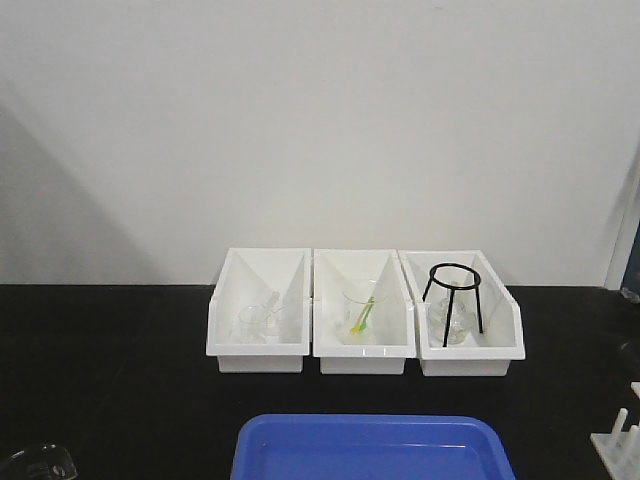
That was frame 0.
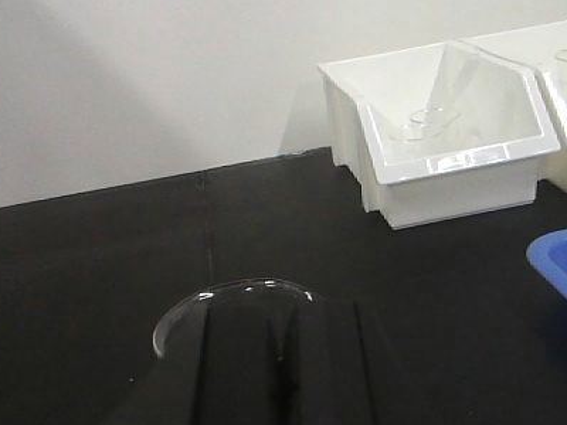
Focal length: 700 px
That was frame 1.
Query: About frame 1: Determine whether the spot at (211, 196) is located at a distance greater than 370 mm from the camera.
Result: yes
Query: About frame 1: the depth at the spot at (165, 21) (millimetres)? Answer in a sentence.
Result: Relative to the camera, the spot at (165, 21) sits at a depth of 766 mm.
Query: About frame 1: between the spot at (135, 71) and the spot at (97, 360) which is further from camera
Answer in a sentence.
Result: From the camera's viewpoint, the farther of the spot at (135, 71) and the spot at (97, 360) is the spot at (135, 71).
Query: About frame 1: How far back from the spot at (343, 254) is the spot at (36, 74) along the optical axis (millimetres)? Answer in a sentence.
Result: Relative to the camera, the spot at (36, 74) is deeper than the spot at (343, 254) by 192 mm.
